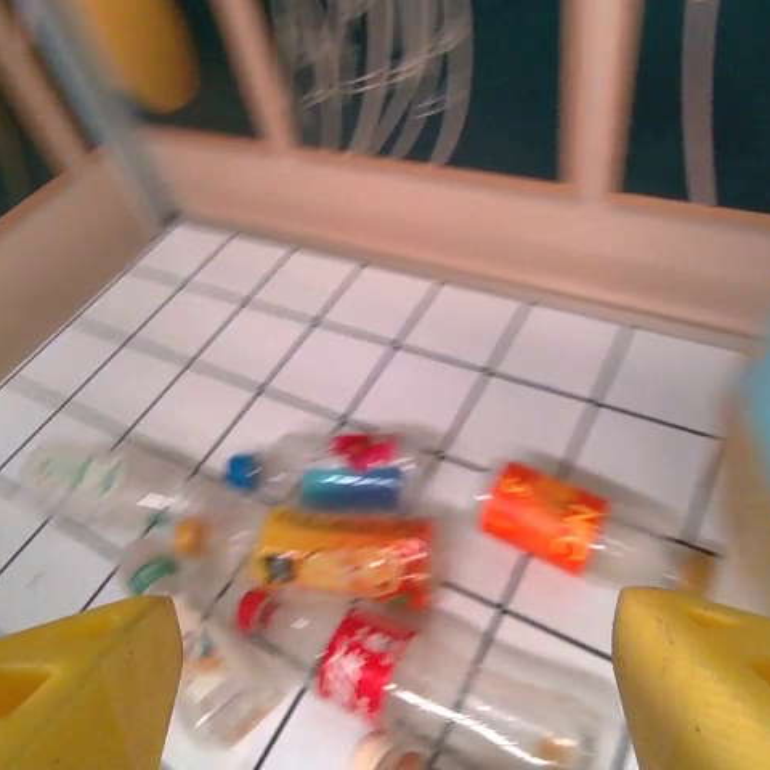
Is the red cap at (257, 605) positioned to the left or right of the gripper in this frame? left
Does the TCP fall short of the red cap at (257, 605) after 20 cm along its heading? yes
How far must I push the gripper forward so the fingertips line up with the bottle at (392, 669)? 19.5 cm
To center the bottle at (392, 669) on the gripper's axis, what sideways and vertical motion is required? right: 0.5 cm; down: 24.3 cm
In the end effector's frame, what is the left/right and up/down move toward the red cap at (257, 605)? left: 8.7 cm; down: 25.3 cm
